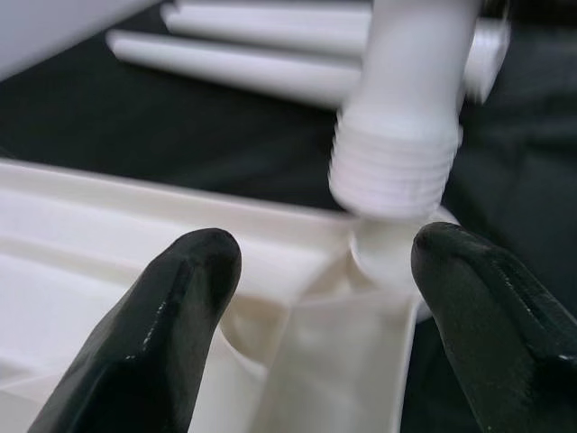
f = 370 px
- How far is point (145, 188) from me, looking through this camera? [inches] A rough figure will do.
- 9 in
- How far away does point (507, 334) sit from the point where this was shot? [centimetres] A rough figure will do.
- 6 cm
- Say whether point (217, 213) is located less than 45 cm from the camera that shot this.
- yes
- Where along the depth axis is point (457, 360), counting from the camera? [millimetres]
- 78 mm
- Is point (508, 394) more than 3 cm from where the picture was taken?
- yes
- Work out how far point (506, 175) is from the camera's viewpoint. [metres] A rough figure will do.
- 0.22 m
